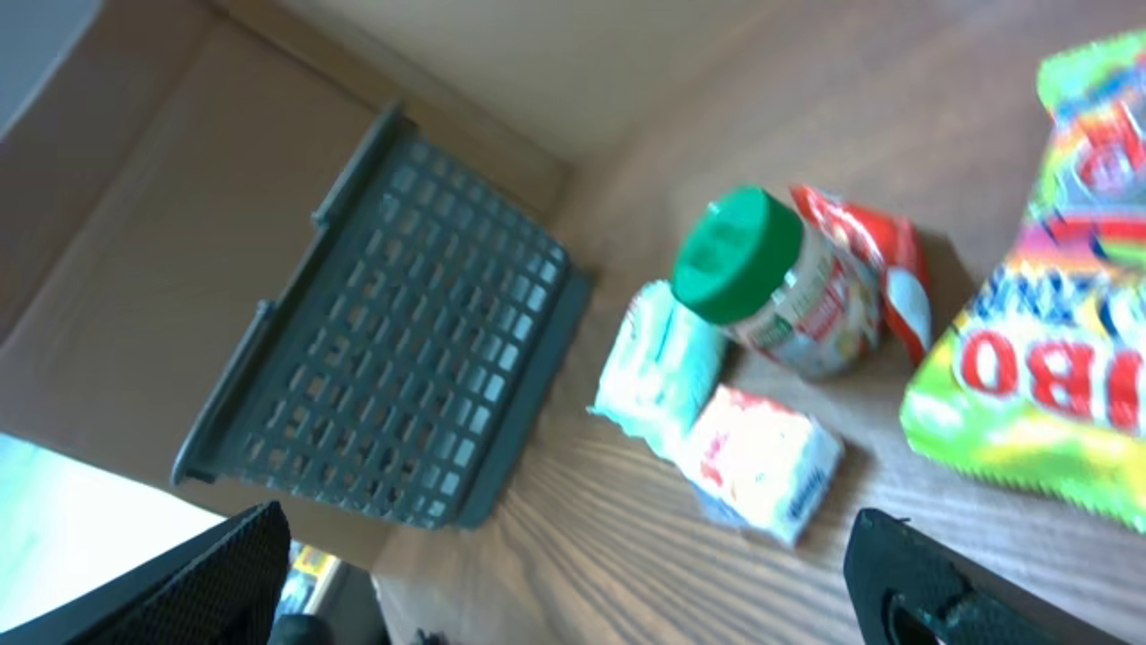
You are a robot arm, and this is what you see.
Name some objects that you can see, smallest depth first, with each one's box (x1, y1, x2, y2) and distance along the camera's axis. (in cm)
1. jar with green lid: [671, 188, 881, 378]; 25.0 cm
2. white and red packet: [675, 385, 843, 546]; 25.8 cm
3. red snack wrapper: [790, 185, 931, 366]; 26.7 cm
4. dark green plastic basket: [172, 108, 589, 529]; 55.7 cm

